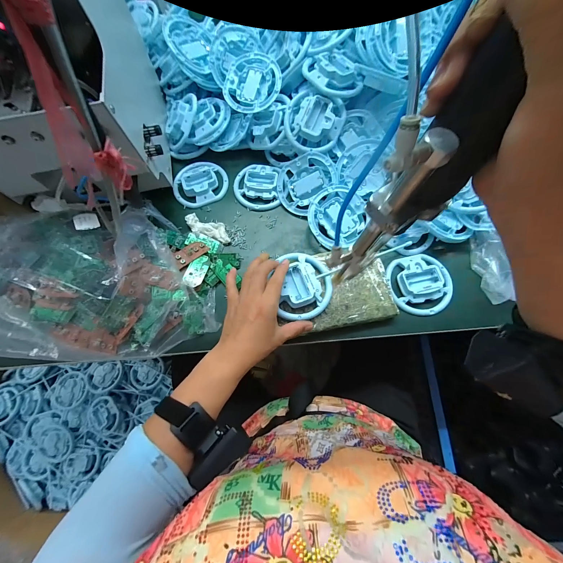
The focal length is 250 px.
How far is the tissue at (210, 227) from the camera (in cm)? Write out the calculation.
Endpoints: (184, 219), (228, 236)
Actual span ~ 8.4 cm
Apparent span = sqrt((228 - 184)**2 + (236 - 219)**2) = 47 px
Depth = focal length * actual span / apparent span = 250 * 8.4 / 47 = 44.7 cm
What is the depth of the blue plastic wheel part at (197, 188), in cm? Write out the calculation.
Endpoints: (172, 185), (228, 185)
Actual span ~ 10.6 cm
Apparent span = 228 - 172 = 56 px
Depth = focal length * actual span / apparent span = 250 * 10.6 / 56 = 47.3 cm
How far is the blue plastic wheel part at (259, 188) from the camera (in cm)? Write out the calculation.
Endpoints: (233, 187), (277, 187)
Actual span ~ 8.2 cm
Apparent span = 277 - 233 = 44 px
Depth = focal length * actual span / apparent span = 250 * 8.2 / 44 = 46.6 cm
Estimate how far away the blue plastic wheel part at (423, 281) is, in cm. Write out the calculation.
Endpoints: (387, 282), (452, 282)
Actual span ~ 10.4 cm
Apparent span = 452 - 387 = 65 px
Depth = focal length * actual span / apparent span = 250 * 10.4 / 65 = 40.0 cm
